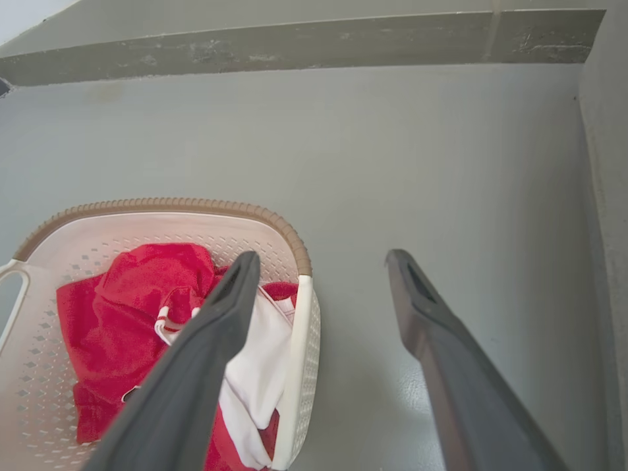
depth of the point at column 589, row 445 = 9.8 in.
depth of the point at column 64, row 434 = 10.9 in.
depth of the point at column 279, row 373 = 11.1 in.
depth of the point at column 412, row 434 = 10.9 in.
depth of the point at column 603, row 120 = 9.8 in.
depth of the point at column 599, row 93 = 10.2 in.
